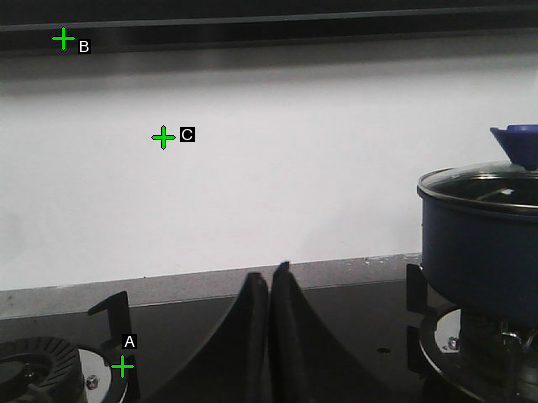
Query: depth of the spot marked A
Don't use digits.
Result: Three hundred sixty-one millimetres
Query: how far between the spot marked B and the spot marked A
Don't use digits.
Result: Three hundred thirty-nine millimetres
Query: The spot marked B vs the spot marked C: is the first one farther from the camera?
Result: No
